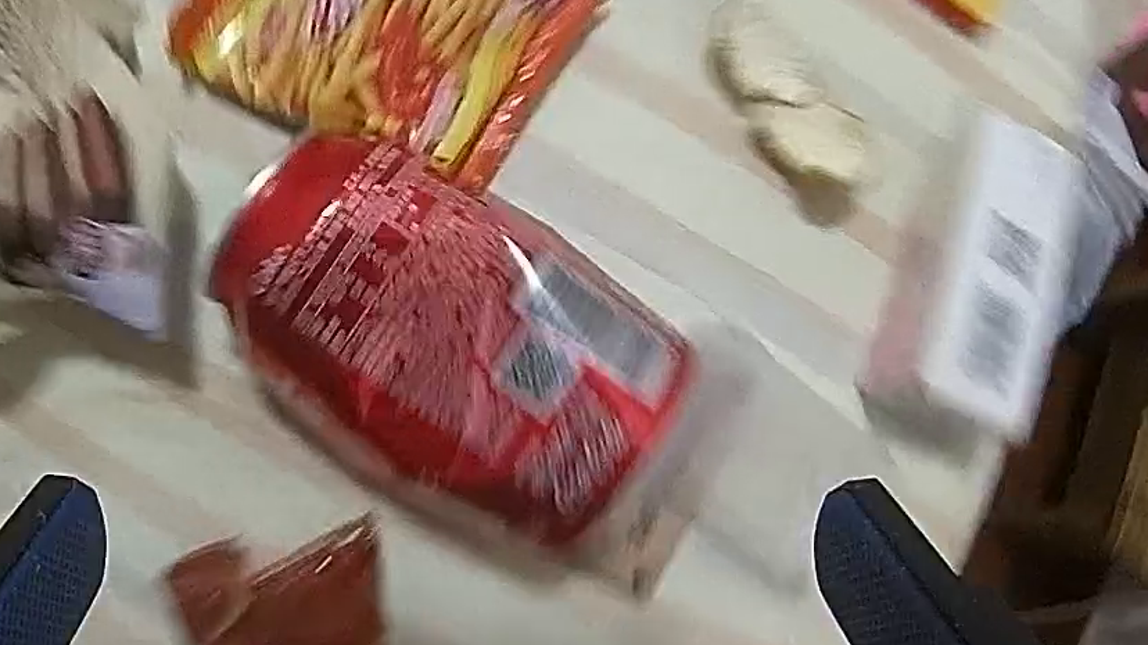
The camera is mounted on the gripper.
<question>Should the orange packet seen at column 344, row 2 be slid right or left to be centred horizontally, assuming the camera doesn't move?</question>
<answer>Right</answer>
<question>How far should the red can seen at column 422, row 322 move left/right, up/down and forward/back, in the camera's frame, to reach where the orange packet seen at column 344, row 2 is?</question>
<answer>Left 2.3 centimeters, then up 8.0 centimeters, then forward 5.3 centimeters</answer>
<question>Is the red can seen at column 422, row 322 too wide to fit in the gripper, which opens to 3.5 centimeters? True or false?</question>
<answer>True</answer>
